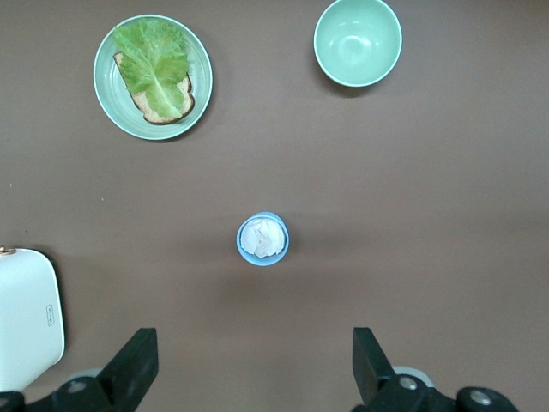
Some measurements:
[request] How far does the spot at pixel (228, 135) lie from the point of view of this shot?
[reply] Close to 0.582 m.
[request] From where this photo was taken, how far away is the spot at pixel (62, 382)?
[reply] Maybe 0.664 m.
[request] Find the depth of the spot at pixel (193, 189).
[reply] Maybe 0.598 m.
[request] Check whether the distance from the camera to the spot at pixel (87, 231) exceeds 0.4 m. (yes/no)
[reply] Yes.
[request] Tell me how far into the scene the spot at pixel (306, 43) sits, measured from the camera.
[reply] Looks like 0.556 m.
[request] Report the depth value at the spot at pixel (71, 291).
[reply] I'd estimate 0.633 m.
